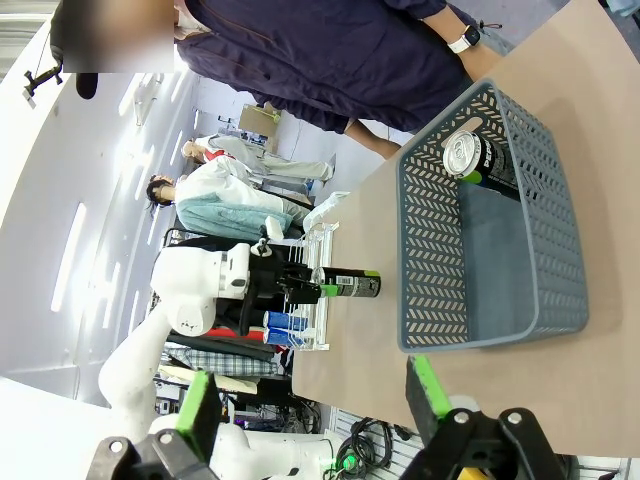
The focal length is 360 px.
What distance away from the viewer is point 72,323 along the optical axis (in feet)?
9.391

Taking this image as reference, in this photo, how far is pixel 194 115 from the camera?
16.791ft

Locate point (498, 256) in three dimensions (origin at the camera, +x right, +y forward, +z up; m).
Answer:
(0.257, 0.482, -0.014)

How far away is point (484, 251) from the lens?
509mm

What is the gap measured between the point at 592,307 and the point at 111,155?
12.776ft

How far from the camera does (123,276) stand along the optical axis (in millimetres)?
3872

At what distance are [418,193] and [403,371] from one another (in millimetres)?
344

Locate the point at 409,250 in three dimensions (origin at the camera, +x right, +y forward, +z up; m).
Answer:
(0.127, 0.507, -0.005)

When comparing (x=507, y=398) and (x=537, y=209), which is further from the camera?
(x=507, y=398)

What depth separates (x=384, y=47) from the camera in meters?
0.627

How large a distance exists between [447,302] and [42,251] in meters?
3.057

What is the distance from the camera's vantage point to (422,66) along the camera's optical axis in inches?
25.91

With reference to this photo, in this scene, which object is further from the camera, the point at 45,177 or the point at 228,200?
the point at 45,177

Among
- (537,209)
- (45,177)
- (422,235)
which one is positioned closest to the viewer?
(537,209)

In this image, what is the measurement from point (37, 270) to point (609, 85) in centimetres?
332.9

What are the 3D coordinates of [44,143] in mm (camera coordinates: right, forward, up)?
(-2116, 2117, 794)

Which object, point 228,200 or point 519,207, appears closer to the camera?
point 519,207

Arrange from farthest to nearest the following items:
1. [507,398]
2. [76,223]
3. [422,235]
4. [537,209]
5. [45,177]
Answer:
[76,223] > [45,177] > [422,235] > [507,398] > [537,209]

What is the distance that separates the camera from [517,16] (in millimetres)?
1439

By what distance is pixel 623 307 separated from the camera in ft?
0.921

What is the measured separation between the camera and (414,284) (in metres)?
0.495

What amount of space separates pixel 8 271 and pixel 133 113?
7.296ft

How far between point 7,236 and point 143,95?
237.3 cm
